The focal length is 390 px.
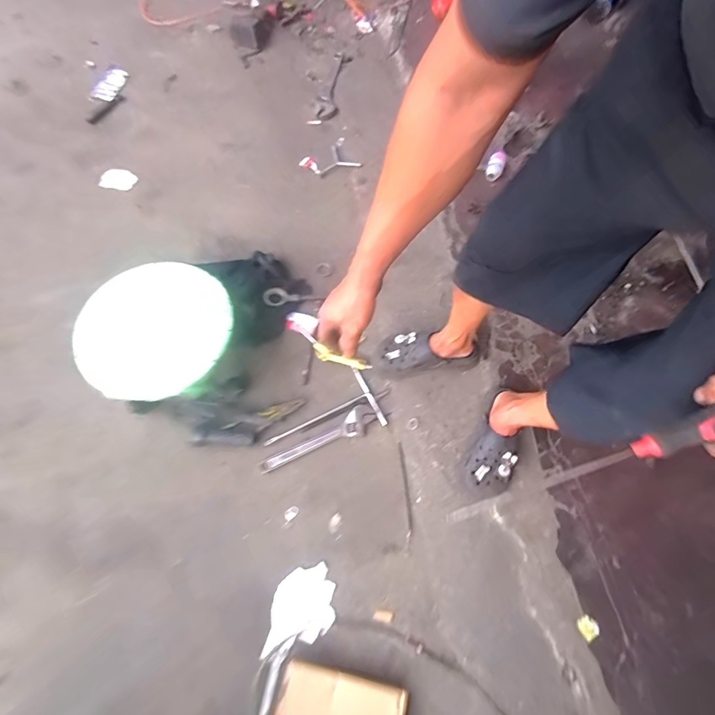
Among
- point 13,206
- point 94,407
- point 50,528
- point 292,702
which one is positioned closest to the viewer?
point 292,702

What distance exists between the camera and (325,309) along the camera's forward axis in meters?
0.51

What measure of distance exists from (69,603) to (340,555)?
1.714 feet

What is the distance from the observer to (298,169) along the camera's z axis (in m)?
1.21

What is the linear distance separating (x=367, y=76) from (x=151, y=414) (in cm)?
127.5

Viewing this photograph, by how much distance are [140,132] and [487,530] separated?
1.48 m

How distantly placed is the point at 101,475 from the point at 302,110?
1.21m

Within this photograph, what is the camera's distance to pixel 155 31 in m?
1.43

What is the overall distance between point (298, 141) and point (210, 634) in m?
1.31

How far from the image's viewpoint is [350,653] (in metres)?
0.73

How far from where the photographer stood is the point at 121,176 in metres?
1.17

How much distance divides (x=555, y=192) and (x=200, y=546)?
87.0cm

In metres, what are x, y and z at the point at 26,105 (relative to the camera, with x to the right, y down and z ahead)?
(-1.081, -0.821, 1.275)

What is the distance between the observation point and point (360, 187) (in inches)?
46.48

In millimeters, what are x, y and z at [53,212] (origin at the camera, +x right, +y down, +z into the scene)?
(-866, -414, 1113)

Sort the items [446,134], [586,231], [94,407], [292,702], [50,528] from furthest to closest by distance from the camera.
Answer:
[94,407], [50,528], [292,702], [586,231], [446,134]

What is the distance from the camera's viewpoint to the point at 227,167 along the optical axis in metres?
1.20

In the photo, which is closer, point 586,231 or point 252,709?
point 586,231

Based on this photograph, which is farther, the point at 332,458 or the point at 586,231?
the point at 332,458

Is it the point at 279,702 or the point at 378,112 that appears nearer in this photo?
the point at 279,702

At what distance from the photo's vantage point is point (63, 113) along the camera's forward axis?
1264 millimetres

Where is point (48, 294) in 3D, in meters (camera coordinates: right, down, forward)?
(-0.792, -0.161, 1.003)

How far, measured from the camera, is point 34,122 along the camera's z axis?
123.7cm
